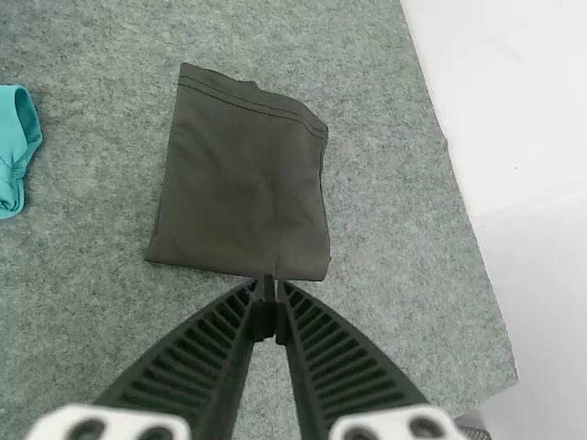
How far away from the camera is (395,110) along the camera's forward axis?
493 mm

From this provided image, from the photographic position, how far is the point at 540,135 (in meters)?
0.428

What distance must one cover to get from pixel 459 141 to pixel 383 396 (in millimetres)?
478

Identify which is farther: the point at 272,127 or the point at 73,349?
the point at 272,127

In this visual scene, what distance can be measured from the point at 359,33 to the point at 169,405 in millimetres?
502

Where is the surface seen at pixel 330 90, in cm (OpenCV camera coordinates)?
(3.1, -14.3, 45.5)

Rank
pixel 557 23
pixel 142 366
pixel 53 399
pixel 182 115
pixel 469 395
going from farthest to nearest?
pixel 469 395 > pixel 557 23 > pixel 182 115 > pixel 53 399 > pixel 142 366

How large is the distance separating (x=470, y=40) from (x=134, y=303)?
448mm

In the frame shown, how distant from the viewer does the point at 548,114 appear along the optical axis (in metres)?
0.417

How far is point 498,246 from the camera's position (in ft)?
1.611

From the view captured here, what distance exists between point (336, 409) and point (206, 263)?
264 mm

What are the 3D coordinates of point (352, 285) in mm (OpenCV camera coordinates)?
(49, 64, 407)

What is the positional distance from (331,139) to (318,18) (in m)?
0.150

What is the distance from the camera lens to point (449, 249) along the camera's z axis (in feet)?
1.571

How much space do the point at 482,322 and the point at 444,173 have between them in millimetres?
179

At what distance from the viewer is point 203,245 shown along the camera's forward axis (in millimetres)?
328

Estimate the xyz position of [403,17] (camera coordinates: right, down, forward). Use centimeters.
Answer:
(13.1, -26.5, 54.4)

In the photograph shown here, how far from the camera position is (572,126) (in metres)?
0.401

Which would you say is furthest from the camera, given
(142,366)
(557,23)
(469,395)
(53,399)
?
(469,395)

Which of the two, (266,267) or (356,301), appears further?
(356,301)

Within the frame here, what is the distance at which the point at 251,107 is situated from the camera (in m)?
0.368

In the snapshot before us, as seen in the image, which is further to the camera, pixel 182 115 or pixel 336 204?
pixel 336 204

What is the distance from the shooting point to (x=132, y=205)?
0.330 metres
